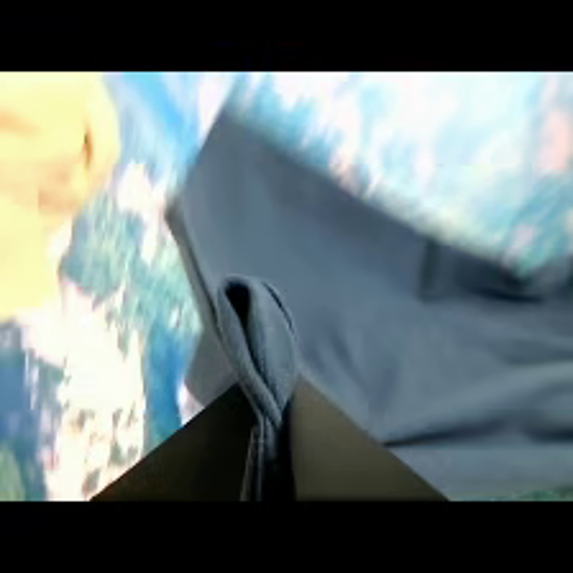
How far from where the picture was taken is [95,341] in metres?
0.504

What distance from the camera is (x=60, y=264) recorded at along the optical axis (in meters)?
0.519

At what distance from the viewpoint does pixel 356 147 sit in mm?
585

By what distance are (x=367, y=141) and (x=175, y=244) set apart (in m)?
0.210

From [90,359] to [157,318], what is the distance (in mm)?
63

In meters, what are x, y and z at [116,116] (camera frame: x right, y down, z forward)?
(-0.138, -0.165, 0.562)

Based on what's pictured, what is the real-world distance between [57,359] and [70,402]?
0.037 meters

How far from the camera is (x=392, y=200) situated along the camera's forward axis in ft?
1.881

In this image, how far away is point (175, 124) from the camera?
57.0 cm

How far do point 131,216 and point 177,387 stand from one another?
0.156m

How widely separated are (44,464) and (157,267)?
7.13 inches

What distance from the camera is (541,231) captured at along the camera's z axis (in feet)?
1.911

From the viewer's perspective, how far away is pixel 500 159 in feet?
1.969

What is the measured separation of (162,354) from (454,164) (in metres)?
0.330

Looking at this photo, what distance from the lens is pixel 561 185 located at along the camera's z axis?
0.599m

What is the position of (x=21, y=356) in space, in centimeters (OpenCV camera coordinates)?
(-19.7, 4.9, 49.4)

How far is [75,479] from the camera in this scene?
18.62 inches

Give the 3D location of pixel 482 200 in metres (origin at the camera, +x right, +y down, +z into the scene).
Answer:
(0.205, -0.091, 0.585)
